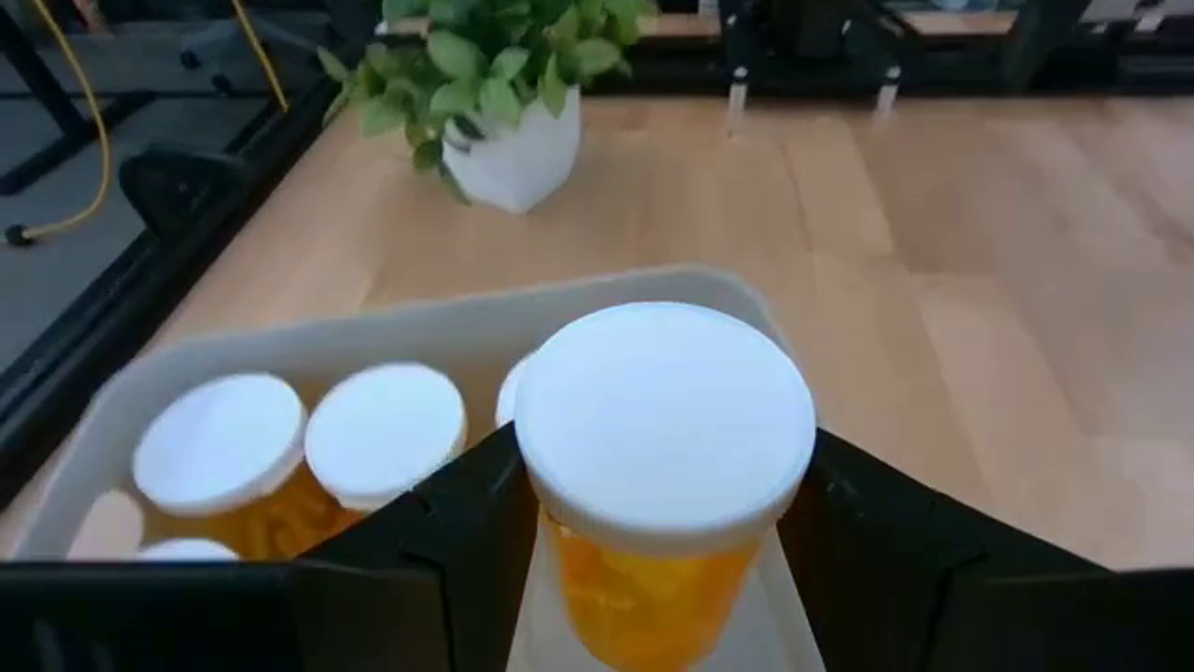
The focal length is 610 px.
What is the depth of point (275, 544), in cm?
18.7
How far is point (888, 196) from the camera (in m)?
0.350
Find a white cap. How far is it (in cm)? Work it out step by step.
Position in the image: (665, 419)
Opposite edges: (515, 428), (814, 428)
Span in the image = 814 − 515 = 299 px
Physical span ≈ 4.4 cm
Distance = focal length × physical span ÷ span in the image = 610 × 4.4 ÷ 299 = 9.0 cm
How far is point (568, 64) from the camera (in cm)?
27.6
